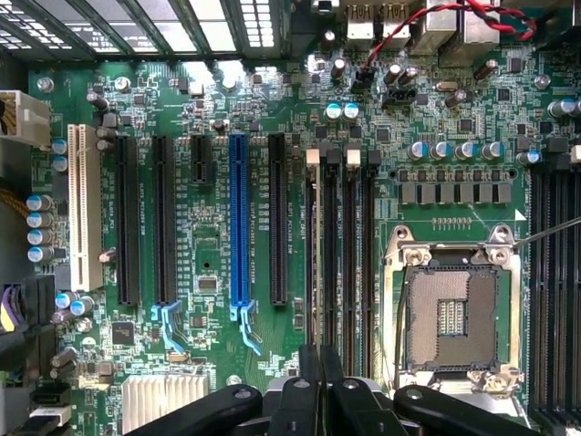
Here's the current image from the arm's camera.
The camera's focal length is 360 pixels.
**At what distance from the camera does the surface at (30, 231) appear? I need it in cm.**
19.8 centimeters

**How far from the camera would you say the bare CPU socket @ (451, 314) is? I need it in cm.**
19.7 centimeters

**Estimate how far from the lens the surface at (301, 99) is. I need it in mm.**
197 millimeters

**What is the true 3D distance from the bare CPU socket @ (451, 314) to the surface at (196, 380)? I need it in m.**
0.144 meters

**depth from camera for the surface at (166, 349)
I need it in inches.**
7.8 inches

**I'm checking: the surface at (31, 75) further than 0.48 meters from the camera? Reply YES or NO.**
NO

